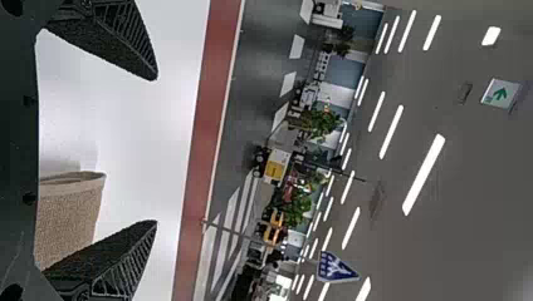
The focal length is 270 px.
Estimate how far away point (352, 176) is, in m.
8.609
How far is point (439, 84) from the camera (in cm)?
428.8
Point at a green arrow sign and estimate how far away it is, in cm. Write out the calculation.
Position in the image: (500, 93)
Edges: (497, 107), (503, 80)
Size in the image = sqrt((503 - 497)**2 + (107 - 80)**2) = 28 px
True size ~ 23.7 cm
Distance from the camera = focal length * true size / size in the image = 270 * 23.7 / 28 = 228.5 cm
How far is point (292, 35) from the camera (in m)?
5.857
